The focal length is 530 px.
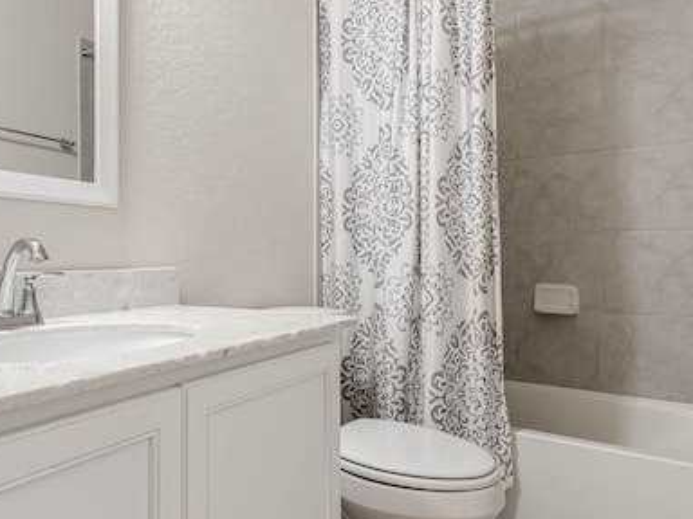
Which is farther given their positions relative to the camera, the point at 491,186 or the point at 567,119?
the point at 567,119

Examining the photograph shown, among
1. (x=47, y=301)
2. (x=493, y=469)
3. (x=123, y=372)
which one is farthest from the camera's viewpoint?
(x=493, y=469)

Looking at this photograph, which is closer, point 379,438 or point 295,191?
point 379,438

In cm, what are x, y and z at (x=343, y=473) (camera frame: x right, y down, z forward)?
(-1, 53, 133)

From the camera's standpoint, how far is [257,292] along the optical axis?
159 centimetres

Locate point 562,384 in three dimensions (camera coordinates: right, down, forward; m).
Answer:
(0.88, 0.52, 2.32)

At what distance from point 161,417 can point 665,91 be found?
7.29ft

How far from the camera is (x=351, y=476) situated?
132 cm

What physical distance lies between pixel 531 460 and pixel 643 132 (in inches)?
52.2

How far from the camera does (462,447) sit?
1410 millimetres

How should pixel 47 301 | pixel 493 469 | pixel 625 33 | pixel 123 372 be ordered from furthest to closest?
pixel 625 33 > pixel 493 469 > pixel 47 301 > pixel 123 372

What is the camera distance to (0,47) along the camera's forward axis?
3.18 feet

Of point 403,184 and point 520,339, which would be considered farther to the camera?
point 520,339

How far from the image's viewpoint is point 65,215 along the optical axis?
1057 mm

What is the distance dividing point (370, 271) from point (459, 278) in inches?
11.3

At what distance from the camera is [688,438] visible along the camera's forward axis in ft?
6.69

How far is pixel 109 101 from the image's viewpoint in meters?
1.12

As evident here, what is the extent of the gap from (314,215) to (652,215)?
1300mm

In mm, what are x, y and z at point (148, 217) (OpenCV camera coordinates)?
(-476, -102, 1231)

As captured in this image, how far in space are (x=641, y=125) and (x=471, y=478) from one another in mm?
1611

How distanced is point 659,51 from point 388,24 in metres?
1.11

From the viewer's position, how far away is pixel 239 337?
2.56ft

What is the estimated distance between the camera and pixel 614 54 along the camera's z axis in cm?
222
